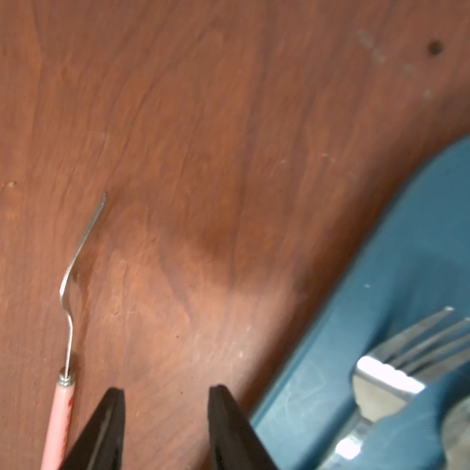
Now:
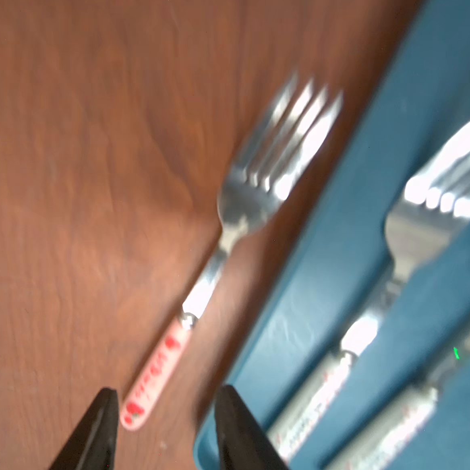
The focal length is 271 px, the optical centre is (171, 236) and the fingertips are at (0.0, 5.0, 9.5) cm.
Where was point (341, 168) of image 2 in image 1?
[319, 322]
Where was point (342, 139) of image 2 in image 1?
[319, 298]
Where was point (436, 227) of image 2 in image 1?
[393, 392]
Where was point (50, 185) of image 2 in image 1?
[72, 292]
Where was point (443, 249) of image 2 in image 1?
[403, 409]
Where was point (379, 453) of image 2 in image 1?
out of view
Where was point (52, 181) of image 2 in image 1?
[74, 291]
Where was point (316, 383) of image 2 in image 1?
out of view
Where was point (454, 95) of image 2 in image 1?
[408, 287]
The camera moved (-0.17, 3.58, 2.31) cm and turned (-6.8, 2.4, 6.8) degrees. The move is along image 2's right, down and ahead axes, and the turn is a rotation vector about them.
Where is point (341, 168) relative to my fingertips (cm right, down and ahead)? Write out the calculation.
Same point in image 1: (319, 322)
Lens distortion: small, but non-square pixels can throw off triangulation
Depth ~ 9.6 cm
Right of the camera = (x - centre x) * depth / focal length = (341 - 171) * 9.6 / 271 = 6.0 cm
Down from the camera = (y - centre y) * depth / focal length = (168 - 236) * 9.6 / 271 = -2.4 cm
Offset = (right, down, depth) - fingertips = (6.0, -2.4, 9.6) - (0.0, 5.0, 9.5) = (6.0, -7.4, 0.1) cm
Would the fingertips close on that exact spot? no
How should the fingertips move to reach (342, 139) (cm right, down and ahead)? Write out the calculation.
Same point in image 1: (319, 298)
Lens distortion: small, but non-square pixels can throw off triangulation
Depth ~ 9.4 cm
Right of the camera ~ 6.0 cm
Down from the camera ~ -3.2 cm
Offset = (right, down, depth) - fingertips = (6.0, -3.2, 9.4) - (0.0, 5.0, 9.5) = (6.0, -8.2, -0.1) cm
Would the fingertips close on that exact spot? no
